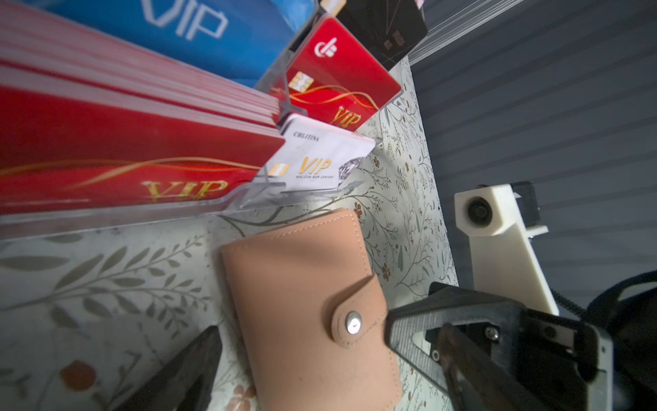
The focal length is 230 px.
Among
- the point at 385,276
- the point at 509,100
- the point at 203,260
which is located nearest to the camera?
the point at 203,260

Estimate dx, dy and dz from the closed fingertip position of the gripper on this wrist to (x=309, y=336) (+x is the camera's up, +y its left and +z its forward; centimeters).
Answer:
(-0.7, 0.9, 1.6)

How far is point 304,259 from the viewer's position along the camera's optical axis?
11.5cm

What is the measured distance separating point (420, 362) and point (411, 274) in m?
0.196

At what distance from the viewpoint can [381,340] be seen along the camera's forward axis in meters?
0.127

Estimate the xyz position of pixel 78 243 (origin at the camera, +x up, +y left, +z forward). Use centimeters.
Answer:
(-1.2, 8.3, 7.6)

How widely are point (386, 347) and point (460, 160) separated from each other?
0.582 m

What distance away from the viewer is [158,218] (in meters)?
0.094

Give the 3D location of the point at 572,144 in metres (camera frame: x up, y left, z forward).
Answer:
(0.118, -0.499, 0.472)

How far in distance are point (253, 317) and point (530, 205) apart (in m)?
0.189

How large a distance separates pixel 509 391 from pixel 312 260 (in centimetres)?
8.2

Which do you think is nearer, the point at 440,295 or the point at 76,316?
the point at 76,316

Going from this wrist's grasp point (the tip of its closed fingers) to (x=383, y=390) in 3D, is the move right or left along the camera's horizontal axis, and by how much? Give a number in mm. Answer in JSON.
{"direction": "right", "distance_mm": 29}

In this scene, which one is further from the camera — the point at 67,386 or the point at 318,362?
the point at 318,362

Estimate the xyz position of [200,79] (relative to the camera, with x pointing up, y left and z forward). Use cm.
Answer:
(3.2, 3.5, 6.2)

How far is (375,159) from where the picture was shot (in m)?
0.294

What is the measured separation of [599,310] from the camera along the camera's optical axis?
154 millimetres

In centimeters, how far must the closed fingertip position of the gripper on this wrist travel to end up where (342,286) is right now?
3.1

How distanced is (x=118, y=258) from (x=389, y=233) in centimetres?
25.0

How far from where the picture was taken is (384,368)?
0.124 m

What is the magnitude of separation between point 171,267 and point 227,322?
35 mm

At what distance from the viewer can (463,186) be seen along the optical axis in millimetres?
587

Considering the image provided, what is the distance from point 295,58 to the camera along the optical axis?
0.308 ft

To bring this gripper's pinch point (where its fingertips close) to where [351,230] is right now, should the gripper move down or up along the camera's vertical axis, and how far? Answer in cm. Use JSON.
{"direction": "up", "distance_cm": 3.8}

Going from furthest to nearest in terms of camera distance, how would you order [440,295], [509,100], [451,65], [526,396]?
1. [451,65]
2. [509,100]
3. [440,295]
4. [526,396]

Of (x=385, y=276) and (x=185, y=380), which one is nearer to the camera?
(x=185, y=380)

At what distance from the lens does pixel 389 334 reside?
0.127 metres
